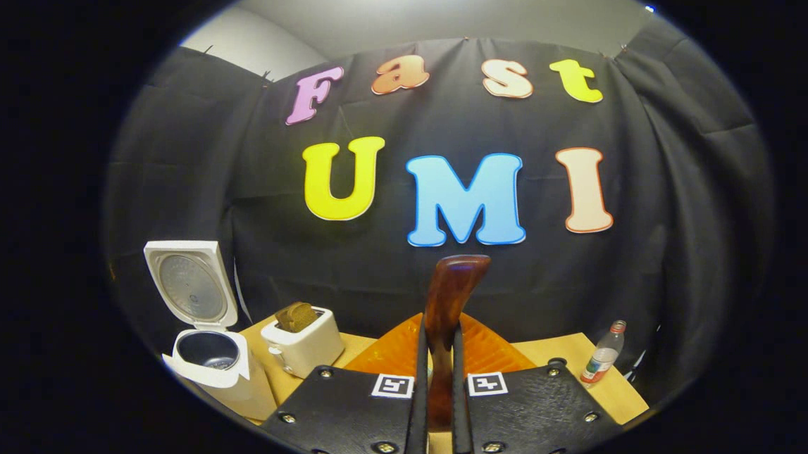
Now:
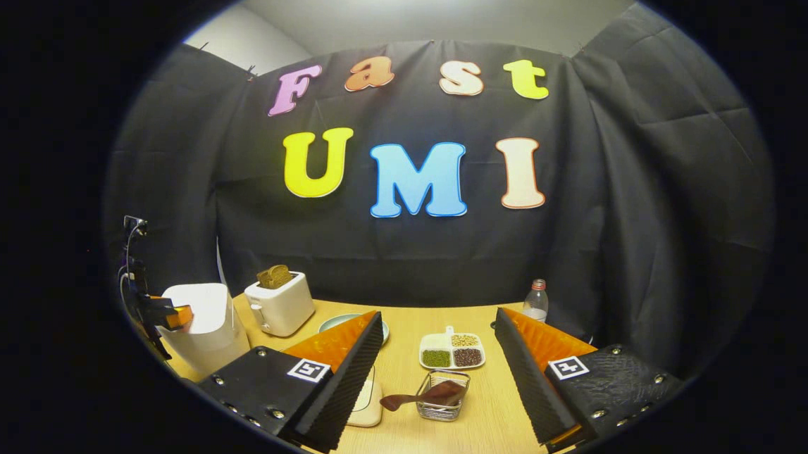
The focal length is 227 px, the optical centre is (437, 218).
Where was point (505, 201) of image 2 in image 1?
[570, 224]
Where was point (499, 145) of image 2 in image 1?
[560, 156]
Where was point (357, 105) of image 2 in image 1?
[388, 110]
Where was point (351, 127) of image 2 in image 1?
[382, 136]
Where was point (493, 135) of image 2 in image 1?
[550, 145]
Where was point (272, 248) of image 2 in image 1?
[294, 277]
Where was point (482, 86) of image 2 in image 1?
[531, 88]
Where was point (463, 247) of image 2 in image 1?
[521, 279]
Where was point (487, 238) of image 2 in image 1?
[549, 268]
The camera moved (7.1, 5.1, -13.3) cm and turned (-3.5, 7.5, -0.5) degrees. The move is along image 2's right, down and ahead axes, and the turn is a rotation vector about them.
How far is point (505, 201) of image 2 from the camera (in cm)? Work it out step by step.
In image 1: (570, 224)
Lens distortion: too large to triangulate
Estimated depth ≈ 77.7 cm
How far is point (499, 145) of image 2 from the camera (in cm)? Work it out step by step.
In image 1: (560, 156)
Lens distortion: too large to triangulate
Estimated depth ≈ 77.5 cm
